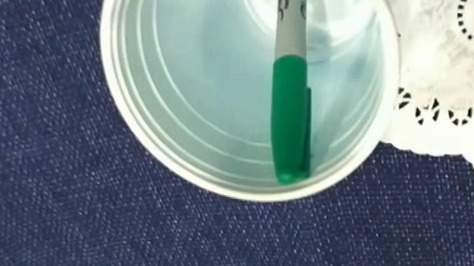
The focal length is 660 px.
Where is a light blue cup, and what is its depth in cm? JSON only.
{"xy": [188, 86], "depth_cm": 24.6}
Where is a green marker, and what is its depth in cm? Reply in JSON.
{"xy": [291, 54], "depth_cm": 24.6}
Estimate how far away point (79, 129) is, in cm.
37.2
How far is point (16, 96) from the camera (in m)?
0.367
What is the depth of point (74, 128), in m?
0.372
